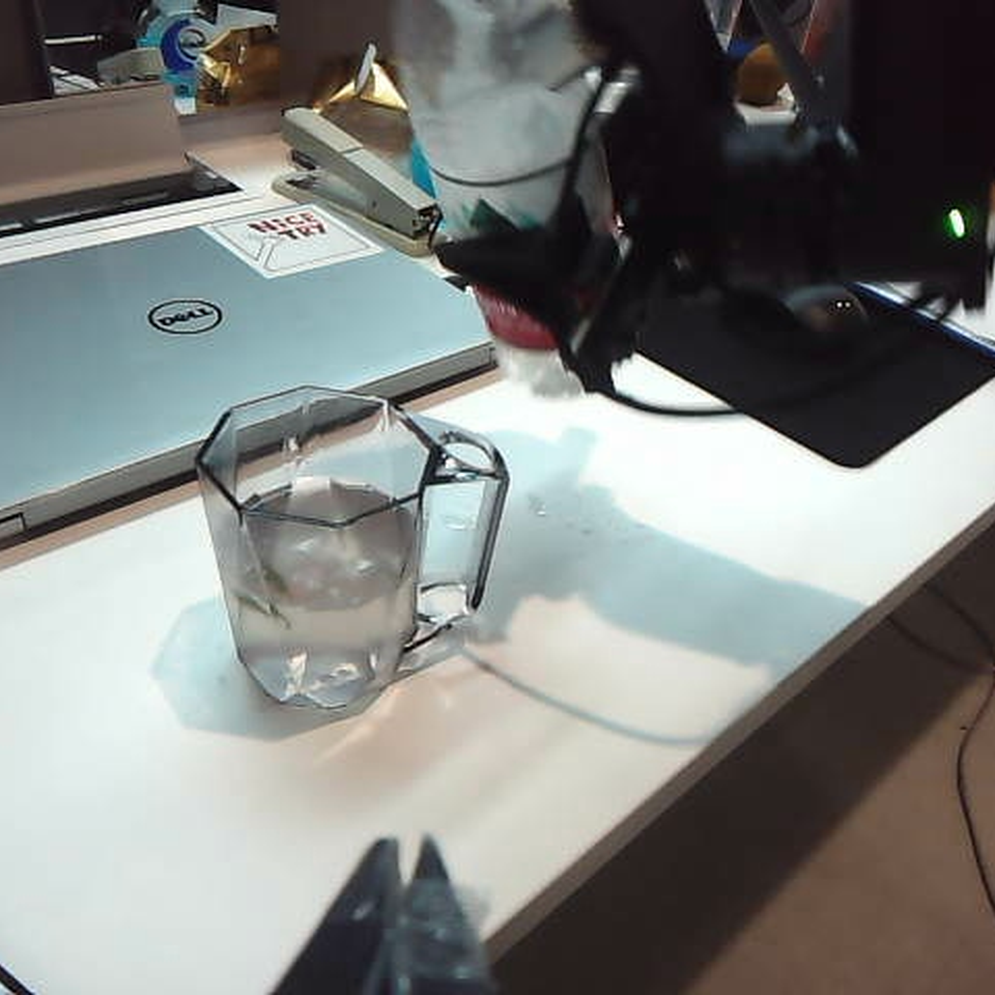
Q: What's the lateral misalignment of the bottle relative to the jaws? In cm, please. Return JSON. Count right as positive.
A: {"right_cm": 0.4}
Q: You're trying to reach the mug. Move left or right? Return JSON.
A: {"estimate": "left"}
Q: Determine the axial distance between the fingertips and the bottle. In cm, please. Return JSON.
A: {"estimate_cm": 28.2}
